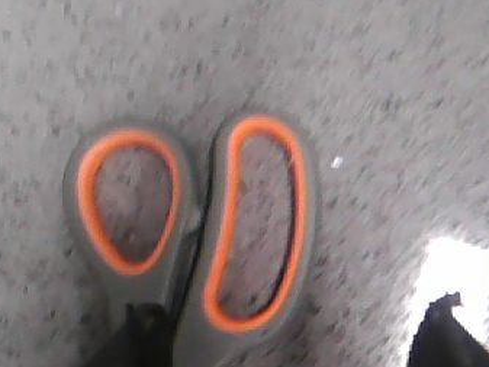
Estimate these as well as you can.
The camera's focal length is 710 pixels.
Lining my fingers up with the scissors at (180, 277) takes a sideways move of 1.3 inches to the left.
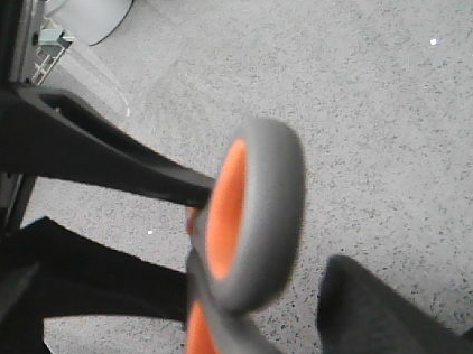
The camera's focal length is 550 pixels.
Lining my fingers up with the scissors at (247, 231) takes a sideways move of 0.4 inches to the right.
